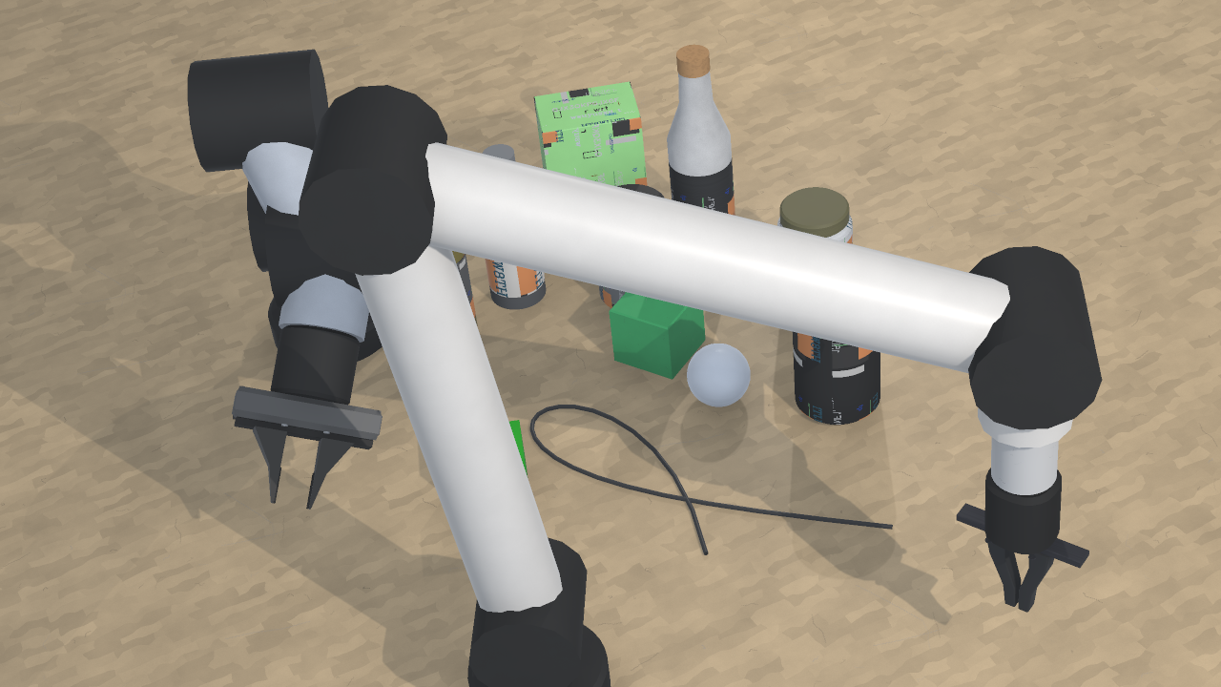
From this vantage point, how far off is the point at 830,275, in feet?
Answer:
~4.3 feet
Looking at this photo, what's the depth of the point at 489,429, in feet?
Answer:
~4.6 feet
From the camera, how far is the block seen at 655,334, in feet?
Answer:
~6.1 feet
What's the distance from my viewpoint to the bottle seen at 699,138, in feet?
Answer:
~6.2 feet
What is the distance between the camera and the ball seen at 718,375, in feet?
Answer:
~5.9 feet
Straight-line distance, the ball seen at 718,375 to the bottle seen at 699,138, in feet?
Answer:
~0.8 feet
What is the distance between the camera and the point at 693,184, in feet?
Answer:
~6.3 feet
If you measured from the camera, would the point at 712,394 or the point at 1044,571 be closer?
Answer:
the point at 1044,571
